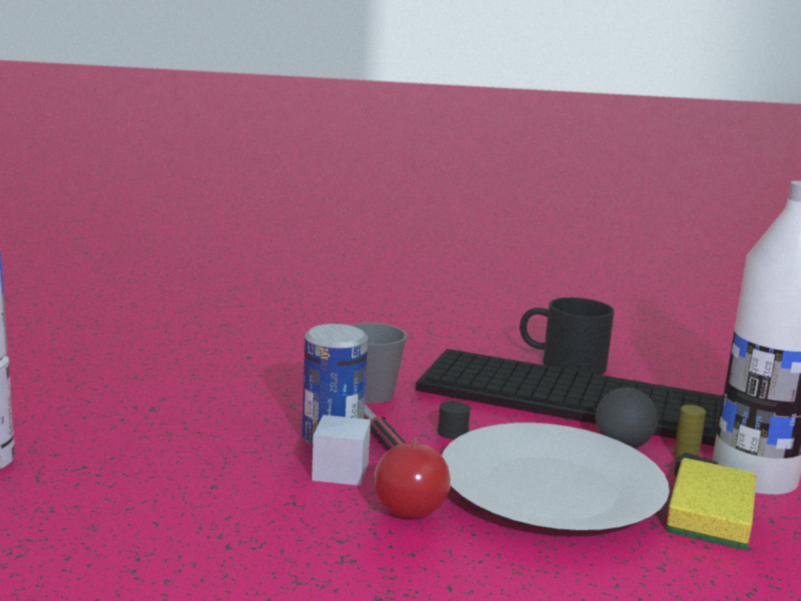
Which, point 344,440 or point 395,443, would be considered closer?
point 344,440

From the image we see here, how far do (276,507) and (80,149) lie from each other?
205.4cm

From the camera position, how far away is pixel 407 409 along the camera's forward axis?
114.6cm

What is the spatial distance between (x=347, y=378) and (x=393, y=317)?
46.8cm

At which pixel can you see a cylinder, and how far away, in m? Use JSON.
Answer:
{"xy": [453, 419], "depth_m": 1.068}

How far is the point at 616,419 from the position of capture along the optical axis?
3.433 feet

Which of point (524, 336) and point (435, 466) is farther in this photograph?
point (524, 336)

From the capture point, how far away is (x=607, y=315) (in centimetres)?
126.3

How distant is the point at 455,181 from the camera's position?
101.68 inches

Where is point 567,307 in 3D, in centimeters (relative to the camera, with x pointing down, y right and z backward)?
(1.0, 22.8, -133.4)

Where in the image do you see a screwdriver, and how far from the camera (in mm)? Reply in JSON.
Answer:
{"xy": [383, 430], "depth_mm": 1049}

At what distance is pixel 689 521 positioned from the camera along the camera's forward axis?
2.948 feet

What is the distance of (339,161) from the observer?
2773 mm

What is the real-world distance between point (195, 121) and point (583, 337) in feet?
7.960

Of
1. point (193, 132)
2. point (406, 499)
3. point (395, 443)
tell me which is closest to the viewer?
point (406, 499)

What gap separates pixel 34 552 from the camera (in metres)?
0.819

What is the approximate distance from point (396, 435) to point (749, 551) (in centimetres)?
36.4

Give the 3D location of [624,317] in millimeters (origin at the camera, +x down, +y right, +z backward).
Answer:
(26, 352, -1534)

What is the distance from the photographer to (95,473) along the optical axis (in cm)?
95.7
